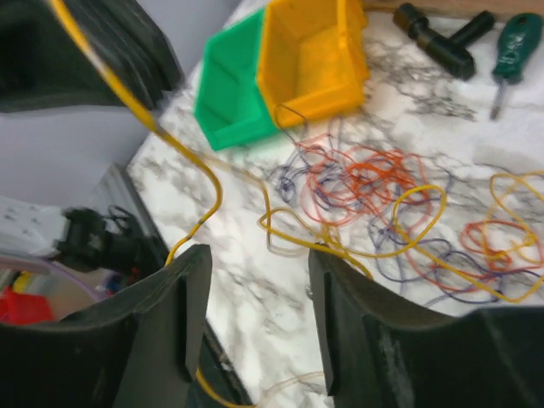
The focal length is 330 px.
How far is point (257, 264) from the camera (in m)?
0.43
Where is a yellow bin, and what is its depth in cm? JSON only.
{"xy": [312, 72], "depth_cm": 47.8}
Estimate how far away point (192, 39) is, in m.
0.72
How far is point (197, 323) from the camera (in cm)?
11.7
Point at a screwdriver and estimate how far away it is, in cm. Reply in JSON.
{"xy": [520, 36], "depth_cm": 29.4}
